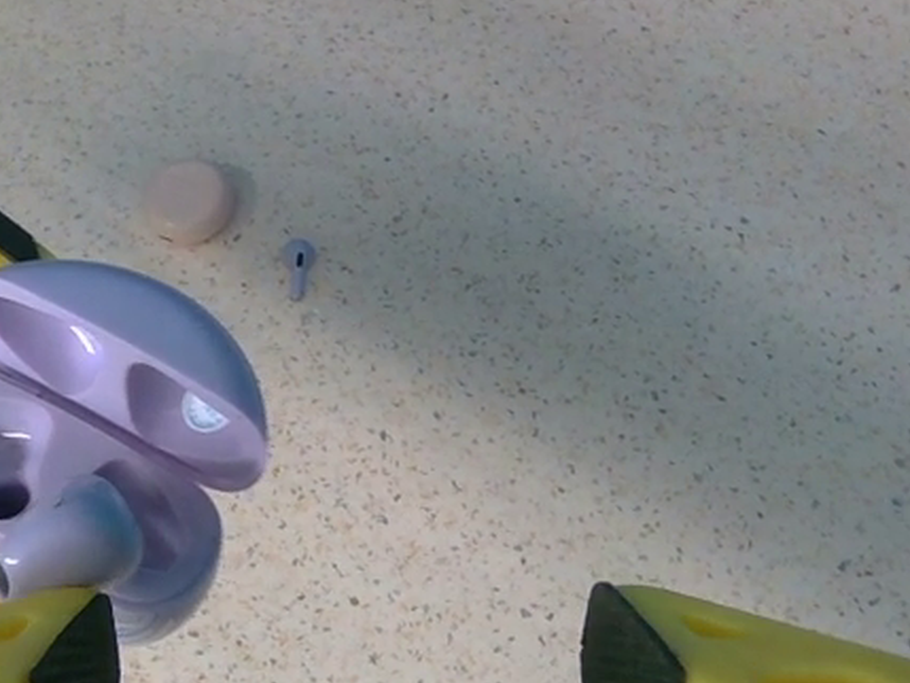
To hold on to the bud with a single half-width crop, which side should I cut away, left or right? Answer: right
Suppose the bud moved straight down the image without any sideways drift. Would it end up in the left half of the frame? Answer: yes
